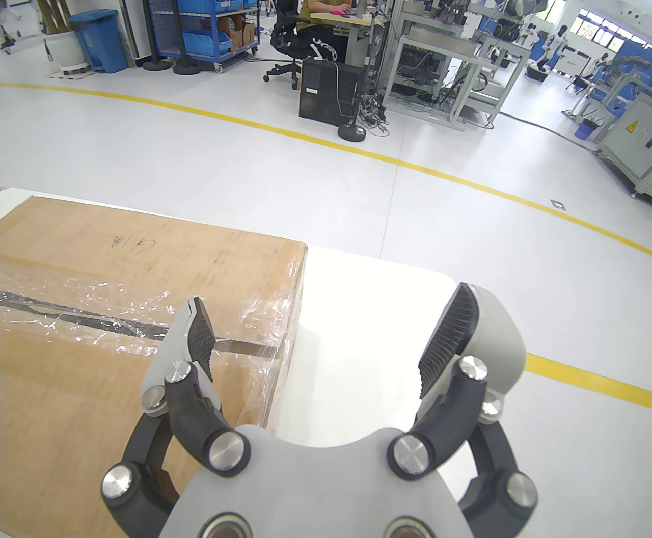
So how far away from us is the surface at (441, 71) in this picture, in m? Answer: 2.91
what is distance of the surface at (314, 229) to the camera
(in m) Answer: 1.40
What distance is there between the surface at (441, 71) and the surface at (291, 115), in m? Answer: 2.13
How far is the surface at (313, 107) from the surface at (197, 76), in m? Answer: 1.46
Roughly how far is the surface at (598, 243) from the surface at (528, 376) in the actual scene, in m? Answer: 1.53
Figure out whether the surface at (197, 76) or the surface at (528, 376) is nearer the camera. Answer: surface at (528, 376)
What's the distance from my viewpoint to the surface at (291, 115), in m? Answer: 2.28
